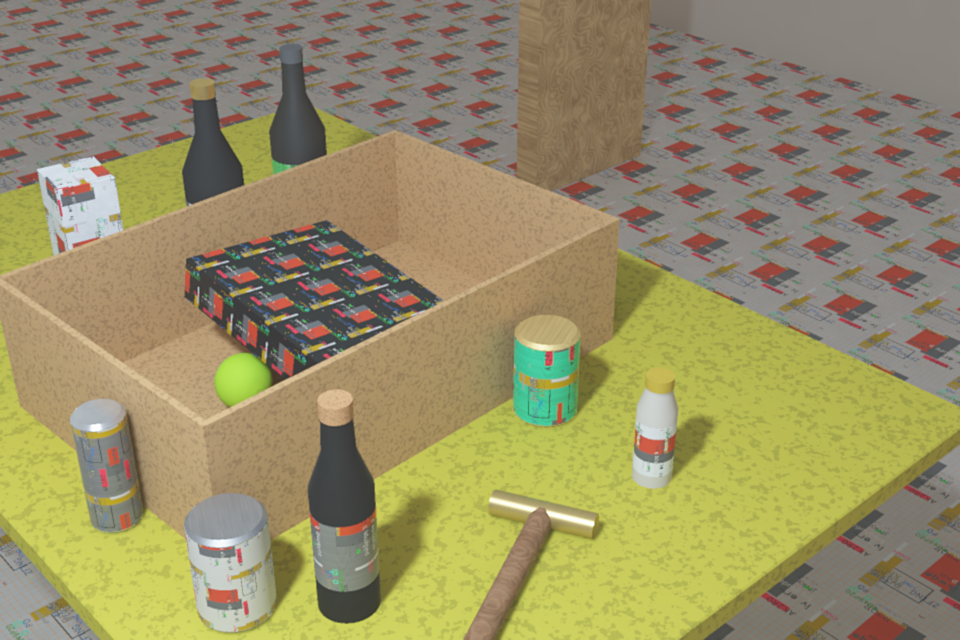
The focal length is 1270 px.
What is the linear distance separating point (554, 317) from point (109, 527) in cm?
53.0

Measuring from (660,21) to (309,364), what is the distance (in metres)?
3.845

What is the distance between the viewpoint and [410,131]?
3.982m

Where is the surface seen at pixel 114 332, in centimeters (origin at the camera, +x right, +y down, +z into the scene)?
(-44.2, 1.5, 152.9)

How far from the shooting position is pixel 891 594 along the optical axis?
218.5cm

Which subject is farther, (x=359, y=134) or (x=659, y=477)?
(x=359, y=134)

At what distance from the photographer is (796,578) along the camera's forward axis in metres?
2.219

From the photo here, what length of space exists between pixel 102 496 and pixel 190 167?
48.9 cm

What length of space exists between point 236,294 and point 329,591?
1.329 ft

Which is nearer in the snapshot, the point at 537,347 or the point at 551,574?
the point at 551,574

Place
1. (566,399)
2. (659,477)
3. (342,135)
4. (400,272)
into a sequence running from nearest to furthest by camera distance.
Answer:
(659,477) → (566,399) → (400,272) → (342,135)

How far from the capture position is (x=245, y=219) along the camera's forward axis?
161.3cm

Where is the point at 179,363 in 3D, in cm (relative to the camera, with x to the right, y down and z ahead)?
(-36.9, 5.3, 155.3)

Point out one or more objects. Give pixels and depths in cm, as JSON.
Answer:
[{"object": "hammer", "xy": [524, 551], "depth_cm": 122.3}]

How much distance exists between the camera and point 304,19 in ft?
16.310

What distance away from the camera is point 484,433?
1.432m

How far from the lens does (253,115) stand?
4099 mm

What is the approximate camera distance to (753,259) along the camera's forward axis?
10.642 feet
